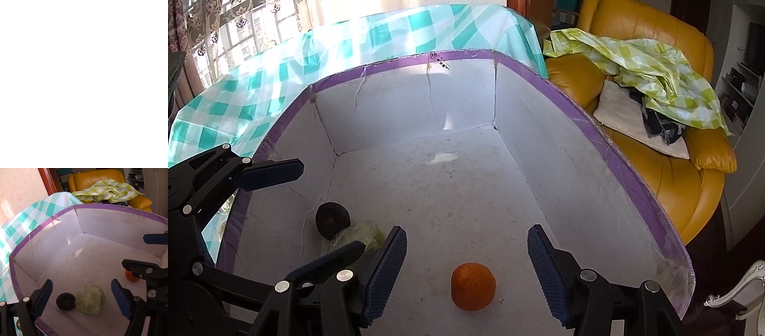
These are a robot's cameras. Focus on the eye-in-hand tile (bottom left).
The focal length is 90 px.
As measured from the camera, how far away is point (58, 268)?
0.844ft

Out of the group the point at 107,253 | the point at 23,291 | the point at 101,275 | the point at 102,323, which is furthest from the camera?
the point at 107,253

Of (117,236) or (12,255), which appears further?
(117,236)

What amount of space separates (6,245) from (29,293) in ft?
1.510

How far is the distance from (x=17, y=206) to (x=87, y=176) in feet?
3.134

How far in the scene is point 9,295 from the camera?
222mm

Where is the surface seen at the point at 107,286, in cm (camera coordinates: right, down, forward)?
(5.1, 7.5, 19.1)

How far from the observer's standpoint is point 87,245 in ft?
0.975

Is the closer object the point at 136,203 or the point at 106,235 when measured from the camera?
the point at 106,235

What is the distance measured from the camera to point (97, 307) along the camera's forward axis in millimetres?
137

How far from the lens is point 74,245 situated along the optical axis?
310 millimetres

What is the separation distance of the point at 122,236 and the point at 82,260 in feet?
0.437

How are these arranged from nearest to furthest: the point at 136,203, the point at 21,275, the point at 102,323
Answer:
the point at 102,323, the point at 21,275, the point at 136,203

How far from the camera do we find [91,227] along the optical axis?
30.2 centimetres

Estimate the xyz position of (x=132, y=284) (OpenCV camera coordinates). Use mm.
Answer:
(108, 70, 178)

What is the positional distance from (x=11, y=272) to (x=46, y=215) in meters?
0.309

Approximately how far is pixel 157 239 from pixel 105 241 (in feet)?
0.599

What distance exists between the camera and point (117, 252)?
0.251 m

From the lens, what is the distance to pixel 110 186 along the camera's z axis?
0.846 metres

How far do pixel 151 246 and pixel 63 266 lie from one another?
253mm

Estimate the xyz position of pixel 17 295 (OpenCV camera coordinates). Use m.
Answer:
(-0.087, 0.056, 0.088)

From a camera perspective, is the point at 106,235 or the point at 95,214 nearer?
the point at 95,214

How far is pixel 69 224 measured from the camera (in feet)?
0.965
